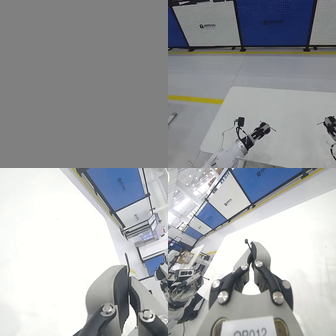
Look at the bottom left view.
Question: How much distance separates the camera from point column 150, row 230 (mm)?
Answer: Depth: 3250 mm.

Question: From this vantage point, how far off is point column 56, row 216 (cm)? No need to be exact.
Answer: Maybe 40 cm.

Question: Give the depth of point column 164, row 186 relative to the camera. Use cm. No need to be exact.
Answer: Somewhere near 390 cm.

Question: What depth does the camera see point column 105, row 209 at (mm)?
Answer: Somewhere near 2911 mm.

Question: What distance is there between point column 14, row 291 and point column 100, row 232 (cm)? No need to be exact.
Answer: About 47 cm.

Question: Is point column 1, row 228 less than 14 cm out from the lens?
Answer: No.

